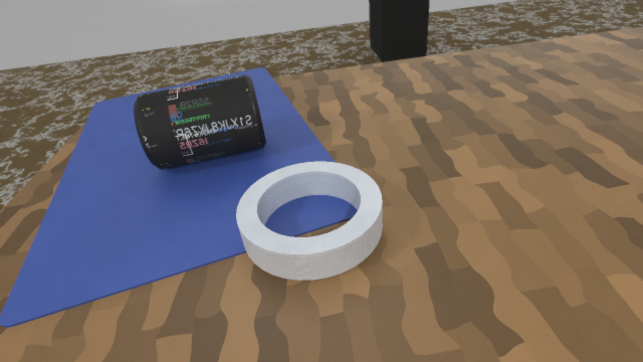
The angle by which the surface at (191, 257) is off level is 0°.
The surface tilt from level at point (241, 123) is 79°.
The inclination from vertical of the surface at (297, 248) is 89°.
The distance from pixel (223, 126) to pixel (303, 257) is 168 mm.
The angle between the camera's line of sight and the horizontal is 35°.
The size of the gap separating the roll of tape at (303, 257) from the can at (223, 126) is 60 mm.
